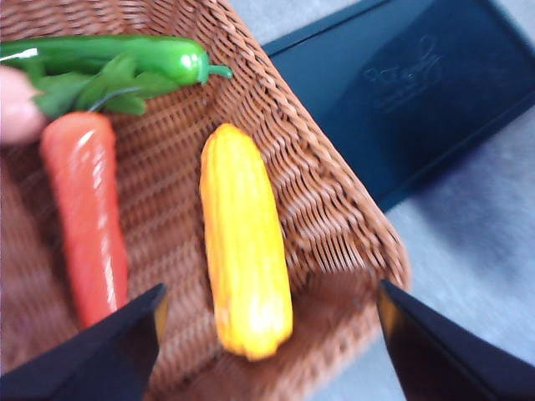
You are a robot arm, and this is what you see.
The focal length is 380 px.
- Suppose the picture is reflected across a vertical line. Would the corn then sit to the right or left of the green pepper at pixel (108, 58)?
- left
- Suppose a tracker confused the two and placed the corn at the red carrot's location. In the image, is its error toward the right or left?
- left
